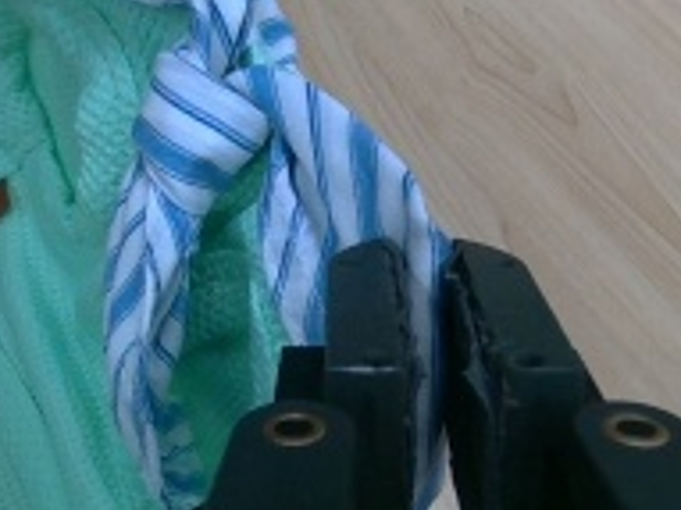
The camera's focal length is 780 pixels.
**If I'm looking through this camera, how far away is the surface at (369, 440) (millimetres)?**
around 73mm

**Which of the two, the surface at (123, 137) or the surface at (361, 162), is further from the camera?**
the surface at (123, 137)

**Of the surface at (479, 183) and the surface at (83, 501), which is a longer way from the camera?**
the surface at (479, 183)

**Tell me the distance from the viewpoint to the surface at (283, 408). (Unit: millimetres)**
around 70mm

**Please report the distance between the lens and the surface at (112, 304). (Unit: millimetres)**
around 98mm

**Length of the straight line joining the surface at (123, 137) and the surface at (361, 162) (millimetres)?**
around 65mm

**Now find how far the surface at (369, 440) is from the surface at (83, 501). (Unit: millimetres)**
around 147mm

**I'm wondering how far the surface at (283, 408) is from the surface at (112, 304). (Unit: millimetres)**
around 37mm

